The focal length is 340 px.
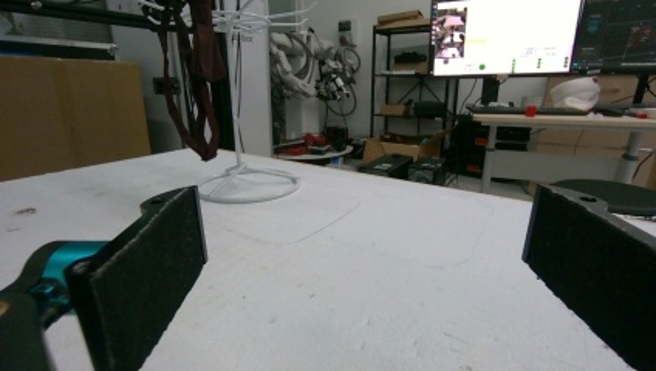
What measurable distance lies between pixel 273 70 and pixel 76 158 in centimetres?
177.1

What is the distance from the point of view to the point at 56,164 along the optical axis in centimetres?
153.9

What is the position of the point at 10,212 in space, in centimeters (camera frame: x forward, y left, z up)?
(37.0, 35.2, -3.1)

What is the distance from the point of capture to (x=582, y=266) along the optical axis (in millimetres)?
70

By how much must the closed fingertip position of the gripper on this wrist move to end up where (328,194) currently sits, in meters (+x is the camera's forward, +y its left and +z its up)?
(0.308, 0.008, -0.005)

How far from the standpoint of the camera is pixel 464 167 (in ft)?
9.09

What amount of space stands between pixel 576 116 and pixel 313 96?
218.1cm

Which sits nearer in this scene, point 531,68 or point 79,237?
point 79,237

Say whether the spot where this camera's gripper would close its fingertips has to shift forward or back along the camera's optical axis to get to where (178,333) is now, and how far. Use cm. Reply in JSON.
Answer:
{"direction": "forward", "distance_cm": 7.7}

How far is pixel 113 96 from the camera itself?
1.69 meters

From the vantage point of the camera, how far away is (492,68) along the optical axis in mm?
1563

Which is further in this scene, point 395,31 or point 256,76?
point 395,31

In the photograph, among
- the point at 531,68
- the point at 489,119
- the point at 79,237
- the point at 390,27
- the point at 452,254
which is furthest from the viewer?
the point at 390,27

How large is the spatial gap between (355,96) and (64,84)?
2618 millimetres

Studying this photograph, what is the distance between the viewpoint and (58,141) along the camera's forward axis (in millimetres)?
1529

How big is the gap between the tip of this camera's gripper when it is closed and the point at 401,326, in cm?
11.5

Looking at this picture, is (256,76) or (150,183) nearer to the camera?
(150,183)

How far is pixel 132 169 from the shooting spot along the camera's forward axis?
21.53 inches

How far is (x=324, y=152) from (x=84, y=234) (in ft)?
9.73

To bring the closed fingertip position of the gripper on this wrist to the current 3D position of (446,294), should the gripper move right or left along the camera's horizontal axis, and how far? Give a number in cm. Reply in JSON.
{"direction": "right", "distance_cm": 6.9}

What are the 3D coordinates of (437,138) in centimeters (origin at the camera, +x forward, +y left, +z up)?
(272.2, -88.3, 37.7)

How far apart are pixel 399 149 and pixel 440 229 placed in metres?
2.35

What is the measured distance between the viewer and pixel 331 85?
3190mm

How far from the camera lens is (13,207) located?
38.4 cm

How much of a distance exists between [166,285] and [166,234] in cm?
1.1

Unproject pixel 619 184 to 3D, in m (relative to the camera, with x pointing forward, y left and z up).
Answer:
(1.059, -0.926, 0.000)

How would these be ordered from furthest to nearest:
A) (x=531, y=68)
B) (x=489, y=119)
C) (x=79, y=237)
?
(x=531, y=68)
(x=489, y=119)
(x=79, y=237)
